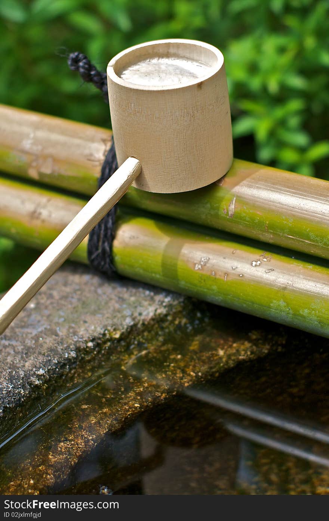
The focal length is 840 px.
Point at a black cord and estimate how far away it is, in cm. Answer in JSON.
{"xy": [108, 169], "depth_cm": 50.9}
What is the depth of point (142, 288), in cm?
51.9
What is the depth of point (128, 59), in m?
0.474
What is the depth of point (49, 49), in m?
0.758
